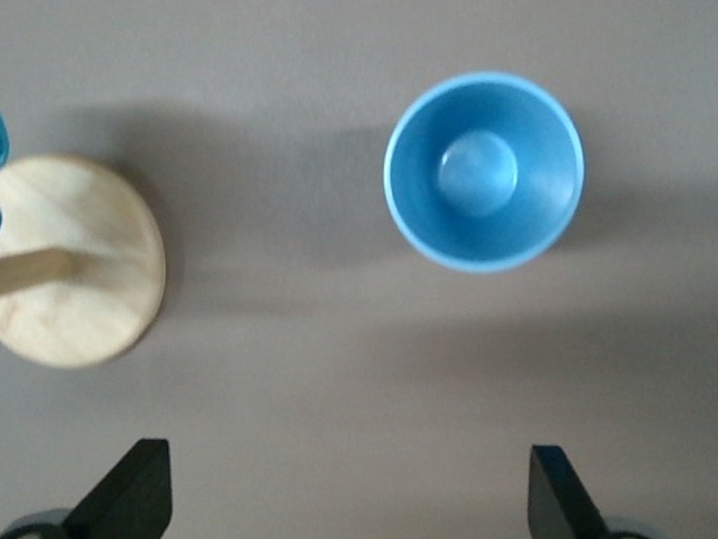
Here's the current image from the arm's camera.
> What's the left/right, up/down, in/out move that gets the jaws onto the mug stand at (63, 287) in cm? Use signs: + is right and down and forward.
[-18.8, -2.0, 20.7]
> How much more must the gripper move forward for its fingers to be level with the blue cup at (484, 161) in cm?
18.7
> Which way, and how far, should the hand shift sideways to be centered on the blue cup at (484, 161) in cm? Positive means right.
6.3
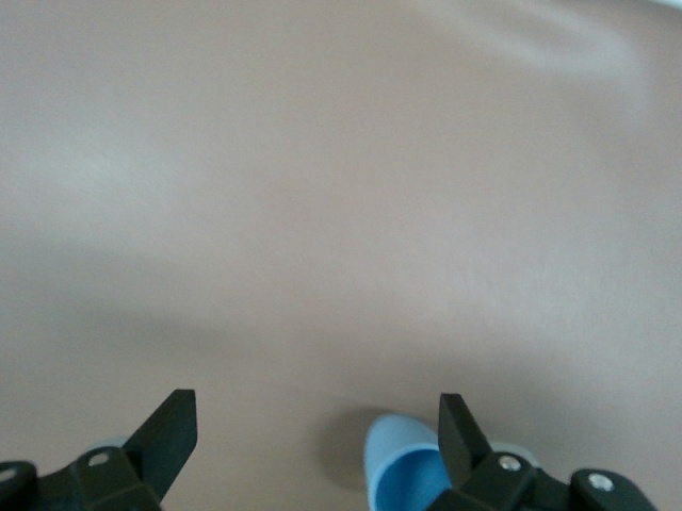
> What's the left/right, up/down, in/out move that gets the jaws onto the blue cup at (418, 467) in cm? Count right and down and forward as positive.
[7.1, 12.5, 16.5]
